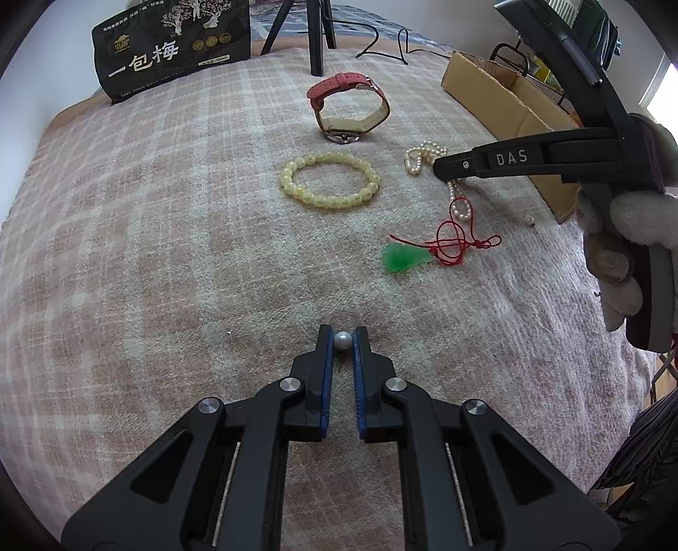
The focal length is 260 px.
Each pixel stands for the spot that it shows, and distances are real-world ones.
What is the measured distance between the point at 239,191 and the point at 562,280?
25.1 centimetres

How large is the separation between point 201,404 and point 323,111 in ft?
0.75

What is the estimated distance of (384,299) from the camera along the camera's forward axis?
13.1 centimetres

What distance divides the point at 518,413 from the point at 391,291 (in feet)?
0.36

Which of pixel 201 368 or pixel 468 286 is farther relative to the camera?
pixel 468 286

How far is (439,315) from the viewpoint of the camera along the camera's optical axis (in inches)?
5.14

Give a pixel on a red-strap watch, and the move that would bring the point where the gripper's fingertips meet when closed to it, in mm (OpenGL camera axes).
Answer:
(349, 106), offset (9, 186, -82)

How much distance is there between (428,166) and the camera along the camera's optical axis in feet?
0.60

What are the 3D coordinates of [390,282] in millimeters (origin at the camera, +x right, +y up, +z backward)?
(26, -8, -136)

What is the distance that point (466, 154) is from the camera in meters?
0.15

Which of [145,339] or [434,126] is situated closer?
[145,339]

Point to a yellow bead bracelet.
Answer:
(328,180)

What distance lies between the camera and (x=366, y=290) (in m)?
0.13

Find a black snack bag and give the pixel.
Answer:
(169, 47)

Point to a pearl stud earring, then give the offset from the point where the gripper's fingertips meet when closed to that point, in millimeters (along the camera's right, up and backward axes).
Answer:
(343,340), offset (1, 2, 15)

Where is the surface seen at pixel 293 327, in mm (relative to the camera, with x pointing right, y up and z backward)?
(-22, -28, -119)

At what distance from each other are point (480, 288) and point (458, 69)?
28.1cm

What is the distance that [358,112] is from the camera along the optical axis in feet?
0.69

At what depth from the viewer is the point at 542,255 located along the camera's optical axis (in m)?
0.16

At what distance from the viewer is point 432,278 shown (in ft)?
0.46

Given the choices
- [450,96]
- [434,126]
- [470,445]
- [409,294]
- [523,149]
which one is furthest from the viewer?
[450,96]

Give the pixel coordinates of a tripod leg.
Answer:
(318, 37)
